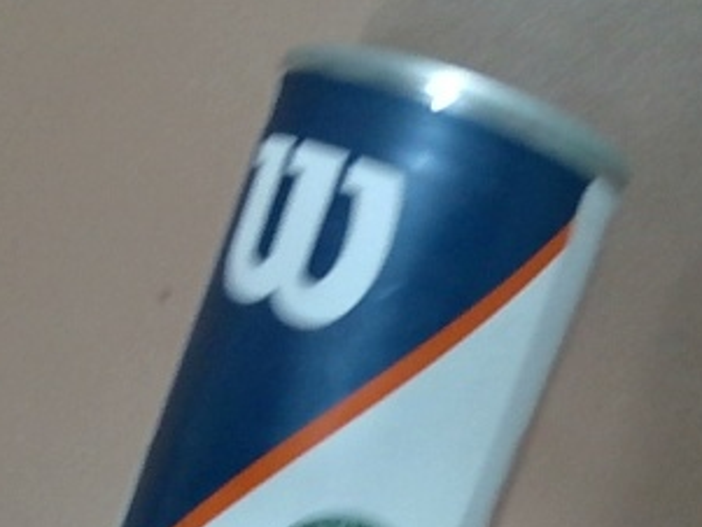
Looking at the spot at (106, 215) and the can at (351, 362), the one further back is the spot at (106, 215).
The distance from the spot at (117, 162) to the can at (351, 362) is 11.5 cm.
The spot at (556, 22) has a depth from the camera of 23.1 cm.
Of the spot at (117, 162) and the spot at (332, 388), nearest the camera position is the spot at (332, 388).
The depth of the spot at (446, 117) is 15.8 cm.
